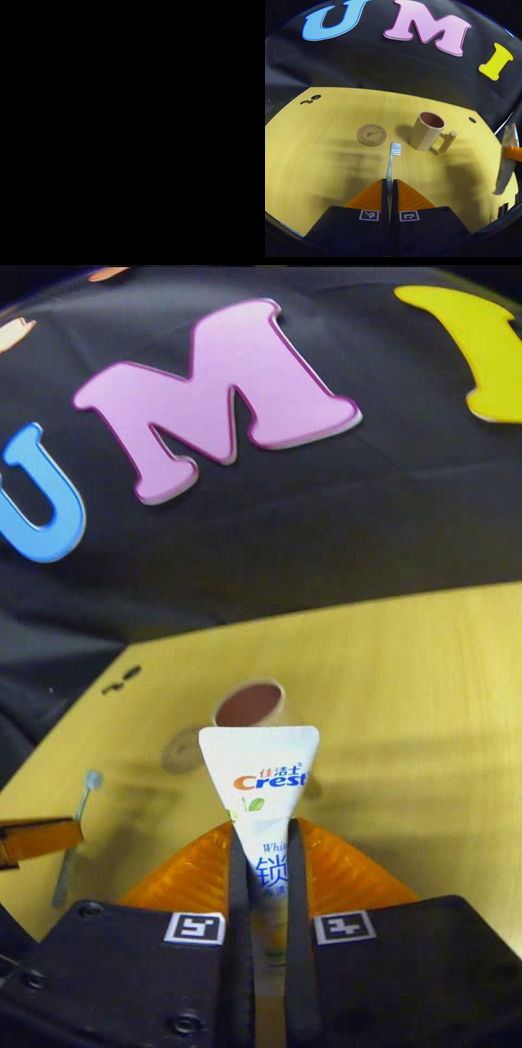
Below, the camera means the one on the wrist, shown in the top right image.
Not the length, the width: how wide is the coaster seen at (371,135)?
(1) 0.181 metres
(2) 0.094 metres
(2)
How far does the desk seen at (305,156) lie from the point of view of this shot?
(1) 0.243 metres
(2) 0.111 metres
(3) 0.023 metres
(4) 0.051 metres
(1)
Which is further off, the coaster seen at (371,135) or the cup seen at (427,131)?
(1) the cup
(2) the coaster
(2)
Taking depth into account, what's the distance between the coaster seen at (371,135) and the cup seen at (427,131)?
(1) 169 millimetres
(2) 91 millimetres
(1)
